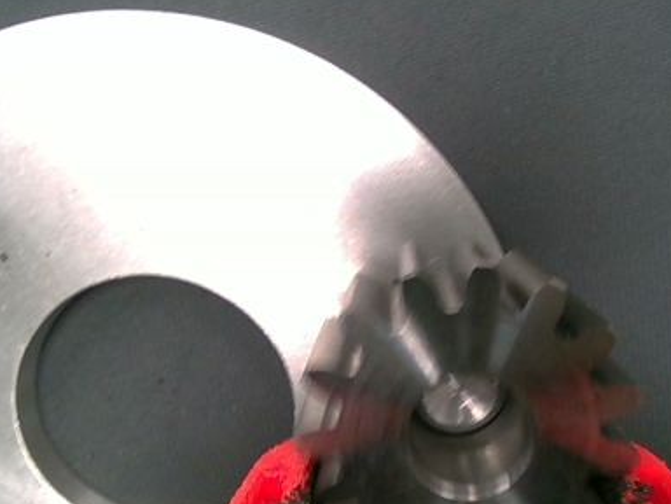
**Question:** depth check: the spot at column 21, row 191 vs the spot at column 401, row 349, which is farther
**Answer:** spot at column 21, row 191

**Question:** So how far away from us is the spot at column 444, row 70 in this picture in cm? Roughly is fine.
**Answer:** 12

**Question:** Pick the farther one: the spot at column 563, row 384 or the spot at column 567, row 74.
**Answer:** spot at column 567, row 74

**Question:** Distance between the spot at column 563, row 384 and the spot at column 444, row 70 please
Use cm. Roughly is fine.
**Answer:** 6

**Question:** how far the spot at column 294, row 380 from the spot at column 628, row 76
Use cm. Roughly is fine.
**Answer:** 8

**Question:** Let me know the depth of the spot at column 294, row 380. Use cm. Roughly is fine.
**Answer:** 12

**Question:** What's the z-distance of the spot at column 628, row 76 from the camera in cm? Roughly is fine.
**Answer:** 12

